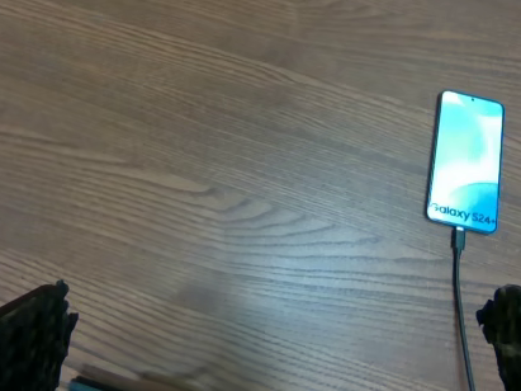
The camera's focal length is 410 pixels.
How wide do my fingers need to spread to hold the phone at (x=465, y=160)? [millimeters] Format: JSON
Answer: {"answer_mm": 75}
